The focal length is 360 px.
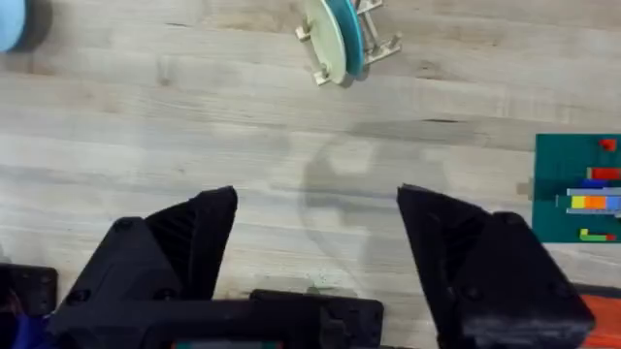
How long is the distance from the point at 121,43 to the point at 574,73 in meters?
0.656

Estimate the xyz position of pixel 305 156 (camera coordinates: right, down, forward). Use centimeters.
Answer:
(-1.4, -1.9, 52.2)

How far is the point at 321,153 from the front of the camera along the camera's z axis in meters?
0.522

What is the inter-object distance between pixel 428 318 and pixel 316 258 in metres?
0.193

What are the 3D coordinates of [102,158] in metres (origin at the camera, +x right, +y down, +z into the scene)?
(-0.315, -0.016, 0.527)

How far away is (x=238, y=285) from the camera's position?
0.538m

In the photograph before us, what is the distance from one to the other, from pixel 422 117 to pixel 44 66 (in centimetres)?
55.8

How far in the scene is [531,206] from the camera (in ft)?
1.715

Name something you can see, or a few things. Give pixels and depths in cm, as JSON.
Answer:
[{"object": "teal plate", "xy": [348, 36], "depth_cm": 40.4}, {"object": "yellow plate", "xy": [326, 39], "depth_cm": 44.8}]

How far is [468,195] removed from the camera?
0.524 m

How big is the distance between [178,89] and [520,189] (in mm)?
523

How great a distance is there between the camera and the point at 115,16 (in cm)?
51.2

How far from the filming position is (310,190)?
1.725ft

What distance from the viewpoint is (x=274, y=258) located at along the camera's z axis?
0.534m

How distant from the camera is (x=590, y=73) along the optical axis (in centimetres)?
50.9
